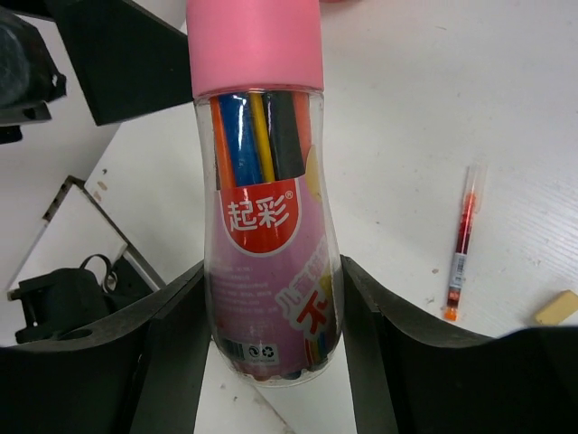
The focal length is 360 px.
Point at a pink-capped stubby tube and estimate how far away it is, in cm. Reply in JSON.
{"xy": [274, 278], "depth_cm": 10.7}
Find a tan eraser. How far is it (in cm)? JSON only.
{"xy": [563, 306], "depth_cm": 25.8}
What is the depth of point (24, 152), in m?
0.551
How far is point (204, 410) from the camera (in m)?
0.394
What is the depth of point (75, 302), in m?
0.348
